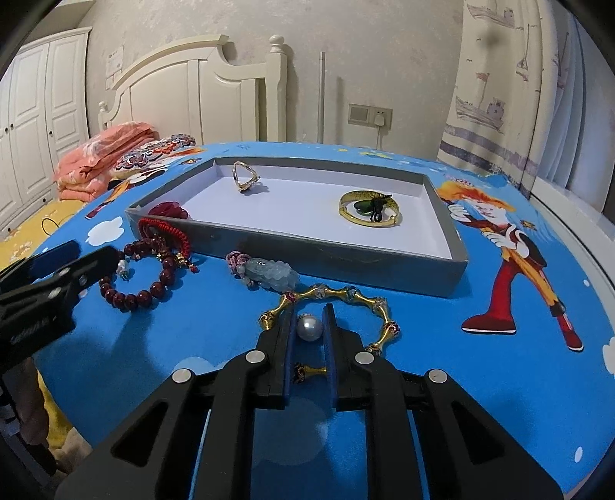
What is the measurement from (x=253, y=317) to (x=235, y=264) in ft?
0.124

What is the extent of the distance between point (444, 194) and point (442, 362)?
0.896 ft

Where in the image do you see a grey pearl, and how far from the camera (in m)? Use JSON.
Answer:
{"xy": [308, 328], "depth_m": 0.120}

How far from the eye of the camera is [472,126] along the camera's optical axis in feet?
1.548

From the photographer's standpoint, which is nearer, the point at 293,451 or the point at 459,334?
the point at 293,451

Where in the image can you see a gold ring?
(243, 178)

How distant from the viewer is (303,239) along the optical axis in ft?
0.465

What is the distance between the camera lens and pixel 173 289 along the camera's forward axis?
0.149 m

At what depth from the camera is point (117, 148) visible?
824mm

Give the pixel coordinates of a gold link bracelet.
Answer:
(348, 298)

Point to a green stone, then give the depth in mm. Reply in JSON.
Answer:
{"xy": [370, 210], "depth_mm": 223}

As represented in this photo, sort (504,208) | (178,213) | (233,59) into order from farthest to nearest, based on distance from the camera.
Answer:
(233,59)
(504,208)
(178,213)

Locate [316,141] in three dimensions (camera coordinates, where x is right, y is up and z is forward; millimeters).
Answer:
(33, 484, 936)

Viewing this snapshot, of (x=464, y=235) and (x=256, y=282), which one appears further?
(x=464, y=235)

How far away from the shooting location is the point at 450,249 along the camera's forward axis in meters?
0.153

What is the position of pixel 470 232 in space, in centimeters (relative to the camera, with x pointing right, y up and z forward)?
(17.7, 2.4, 21.6)

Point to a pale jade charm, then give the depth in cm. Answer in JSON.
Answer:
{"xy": [274, 271], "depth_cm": 13.8}

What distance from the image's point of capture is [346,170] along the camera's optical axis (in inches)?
10.87

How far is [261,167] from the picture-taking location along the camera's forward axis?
30.0cm

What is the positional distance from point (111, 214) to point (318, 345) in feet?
1.106

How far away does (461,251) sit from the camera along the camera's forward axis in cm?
13.5

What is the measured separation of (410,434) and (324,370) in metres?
0.063

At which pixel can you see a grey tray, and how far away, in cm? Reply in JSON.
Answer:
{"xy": [446, 239], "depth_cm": 16.7}
